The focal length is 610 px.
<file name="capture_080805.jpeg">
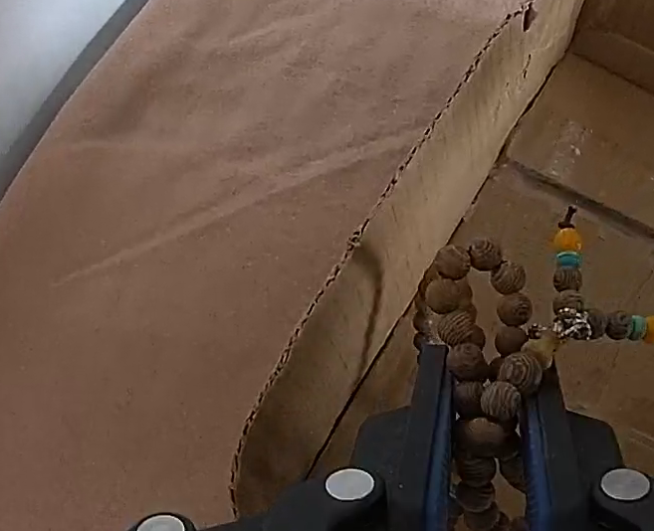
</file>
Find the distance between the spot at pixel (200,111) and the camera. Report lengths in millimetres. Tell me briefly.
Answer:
Looks like 266 millimeters.
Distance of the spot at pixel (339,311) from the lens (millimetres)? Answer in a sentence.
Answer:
That's 171 millimeters.
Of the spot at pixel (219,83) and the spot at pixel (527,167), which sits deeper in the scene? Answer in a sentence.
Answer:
I'd go with the spot at pixel (219,83).
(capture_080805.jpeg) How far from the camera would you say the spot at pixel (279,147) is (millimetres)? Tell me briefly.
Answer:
255 millimeters or so.
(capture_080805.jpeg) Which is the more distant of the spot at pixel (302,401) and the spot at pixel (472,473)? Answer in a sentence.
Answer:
I'd go with the spot at pixel (302,401).
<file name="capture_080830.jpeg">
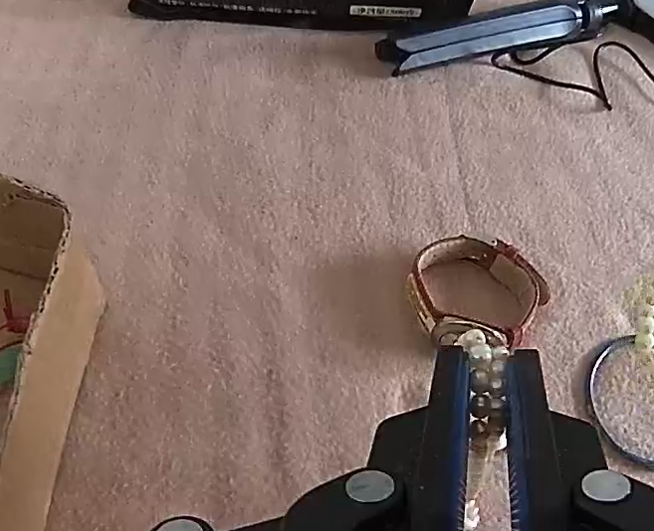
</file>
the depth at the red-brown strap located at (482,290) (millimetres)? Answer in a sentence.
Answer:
I'd say 284 millimeters.
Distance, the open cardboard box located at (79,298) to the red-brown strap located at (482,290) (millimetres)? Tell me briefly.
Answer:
roughly 180 millimeters
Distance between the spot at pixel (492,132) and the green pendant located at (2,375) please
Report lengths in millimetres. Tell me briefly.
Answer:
approx 291 millimeters
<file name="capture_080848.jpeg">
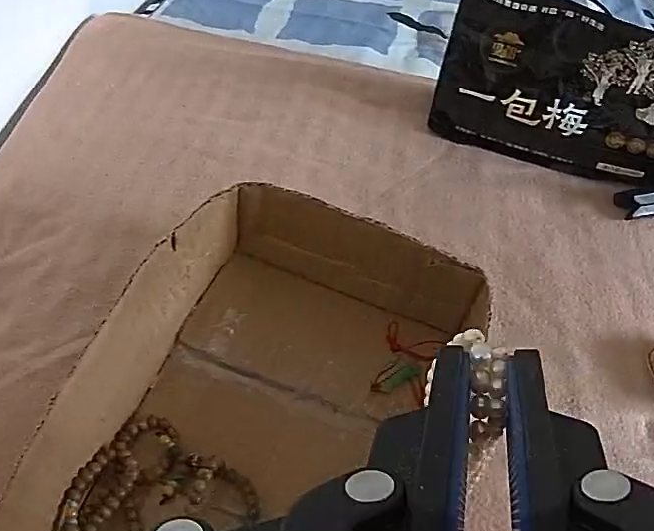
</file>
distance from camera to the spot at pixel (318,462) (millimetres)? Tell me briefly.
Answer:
Approximately 317 millimeters.
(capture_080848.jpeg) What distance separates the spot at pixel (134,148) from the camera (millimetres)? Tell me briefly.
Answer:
461 millimeters or so.
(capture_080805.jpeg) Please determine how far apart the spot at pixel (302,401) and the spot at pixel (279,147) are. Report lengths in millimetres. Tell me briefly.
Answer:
approx 124 millimeters
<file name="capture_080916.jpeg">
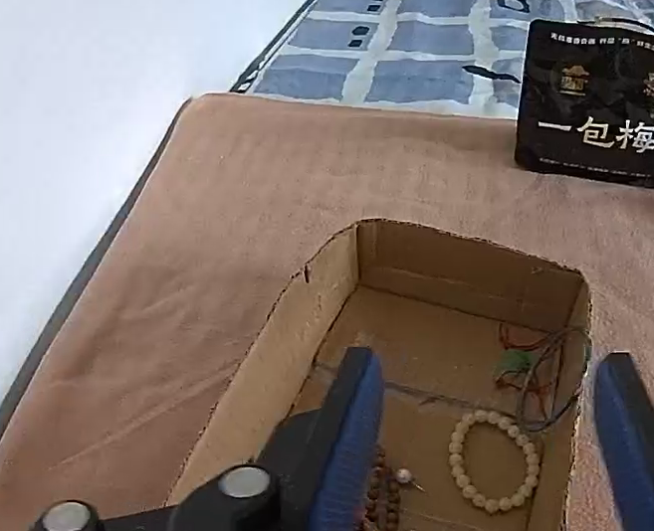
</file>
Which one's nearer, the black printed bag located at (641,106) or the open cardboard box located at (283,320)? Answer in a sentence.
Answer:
That would be the open cardboard box.
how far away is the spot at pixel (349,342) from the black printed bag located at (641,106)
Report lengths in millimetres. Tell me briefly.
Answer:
approx 335 millimeters
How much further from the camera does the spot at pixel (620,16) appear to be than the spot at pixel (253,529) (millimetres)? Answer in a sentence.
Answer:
I'd say 834 millimeters.
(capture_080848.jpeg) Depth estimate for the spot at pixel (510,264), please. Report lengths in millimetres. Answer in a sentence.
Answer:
It's 435 millimeters away.
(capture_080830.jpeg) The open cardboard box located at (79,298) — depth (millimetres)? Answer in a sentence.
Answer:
It's 228 millimeters away.
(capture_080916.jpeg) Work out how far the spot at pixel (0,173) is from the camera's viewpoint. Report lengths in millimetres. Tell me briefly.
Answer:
Close to 389 millimeters.
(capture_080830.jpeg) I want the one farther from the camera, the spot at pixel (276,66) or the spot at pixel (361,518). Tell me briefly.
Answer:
The spot at pixel (276,66), by depth.
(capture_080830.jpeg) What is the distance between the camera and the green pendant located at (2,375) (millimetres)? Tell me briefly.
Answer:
234 millimeters.
